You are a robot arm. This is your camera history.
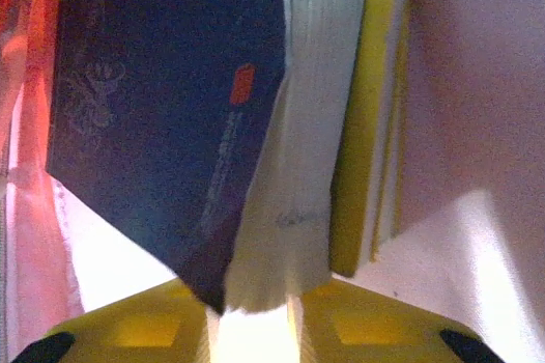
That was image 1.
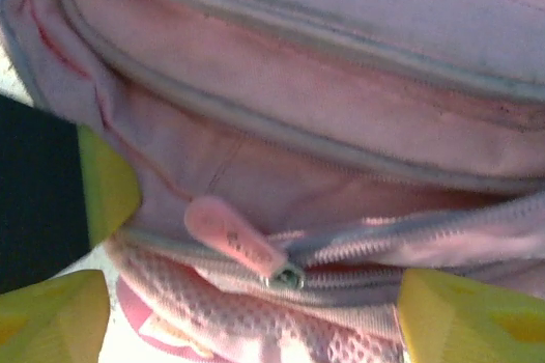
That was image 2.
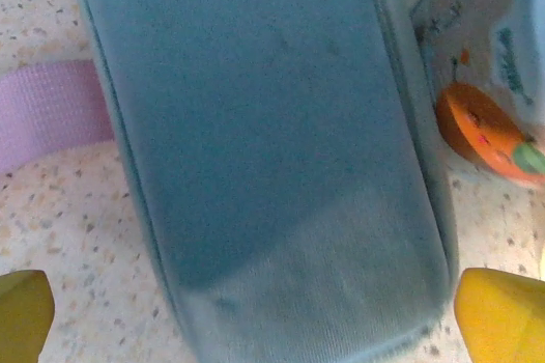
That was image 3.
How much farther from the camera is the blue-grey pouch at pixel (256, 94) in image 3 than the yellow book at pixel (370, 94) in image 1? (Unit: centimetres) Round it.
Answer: 2
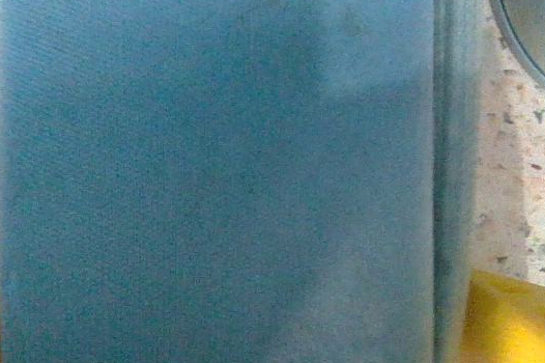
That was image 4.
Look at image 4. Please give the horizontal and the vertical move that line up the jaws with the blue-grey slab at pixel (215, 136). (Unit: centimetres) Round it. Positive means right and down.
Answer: [-1, -4]
